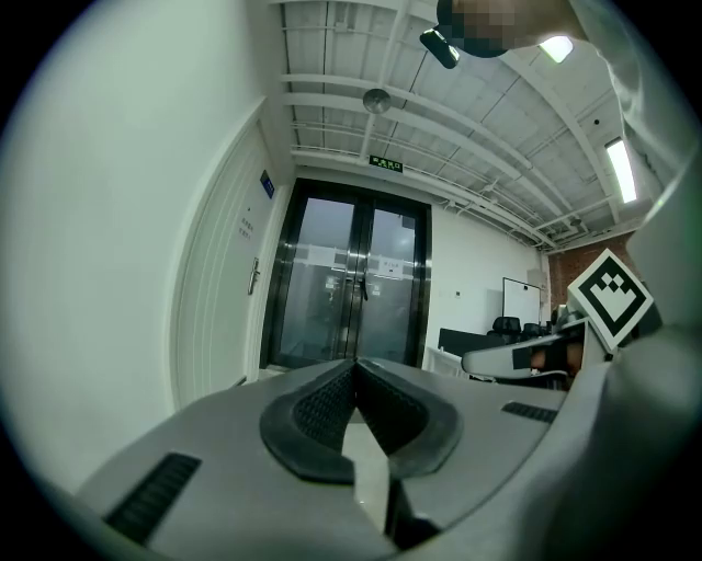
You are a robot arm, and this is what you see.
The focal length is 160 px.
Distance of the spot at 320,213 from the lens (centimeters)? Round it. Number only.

202

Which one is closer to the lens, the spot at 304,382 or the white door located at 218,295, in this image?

spot at 304,382

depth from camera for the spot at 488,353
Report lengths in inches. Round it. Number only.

5

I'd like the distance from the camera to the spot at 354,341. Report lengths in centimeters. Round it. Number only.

187

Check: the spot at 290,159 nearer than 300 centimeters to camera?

Yep.

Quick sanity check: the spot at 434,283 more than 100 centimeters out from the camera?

Yep.

